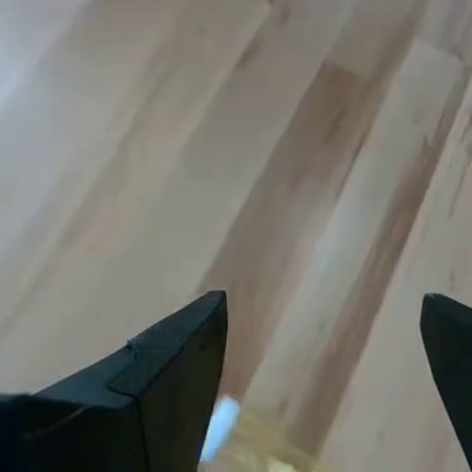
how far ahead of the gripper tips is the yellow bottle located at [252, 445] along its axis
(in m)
About 0.051m.
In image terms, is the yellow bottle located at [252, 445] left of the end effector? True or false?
True
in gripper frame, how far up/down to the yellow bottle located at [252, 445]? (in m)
0.097m down.
